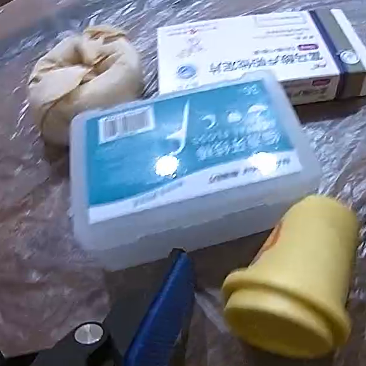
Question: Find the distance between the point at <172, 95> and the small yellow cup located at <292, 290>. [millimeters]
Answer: 82 millimeters.

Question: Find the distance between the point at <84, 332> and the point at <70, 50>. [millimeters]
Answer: 131 millimeters.

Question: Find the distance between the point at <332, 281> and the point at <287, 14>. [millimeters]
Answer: 134 millimeters.

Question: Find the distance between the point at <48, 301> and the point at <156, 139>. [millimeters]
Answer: 69 millimeters.

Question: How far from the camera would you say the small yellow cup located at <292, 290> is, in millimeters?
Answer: 87 millimeters.

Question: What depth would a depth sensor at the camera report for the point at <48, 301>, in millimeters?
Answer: 130 millimeters.

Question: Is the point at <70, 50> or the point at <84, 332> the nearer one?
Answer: The point at <84, 332>.

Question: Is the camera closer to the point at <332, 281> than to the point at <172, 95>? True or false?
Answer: True.

